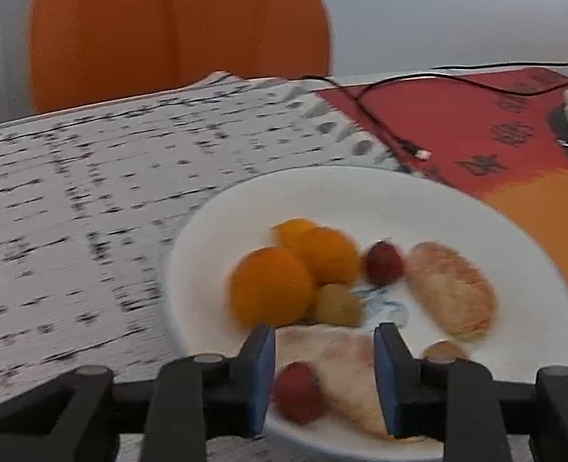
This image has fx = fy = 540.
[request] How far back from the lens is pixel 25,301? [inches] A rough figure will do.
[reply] 11 inches
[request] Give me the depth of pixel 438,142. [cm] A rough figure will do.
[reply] 49 centimetres
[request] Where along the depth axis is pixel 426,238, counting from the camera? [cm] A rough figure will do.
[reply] 32 centimetres
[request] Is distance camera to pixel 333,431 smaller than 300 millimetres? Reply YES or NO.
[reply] YES
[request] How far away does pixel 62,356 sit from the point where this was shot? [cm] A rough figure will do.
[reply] 24 centimetres
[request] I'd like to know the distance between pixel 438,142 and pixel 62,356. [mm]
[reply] 382 millimetres
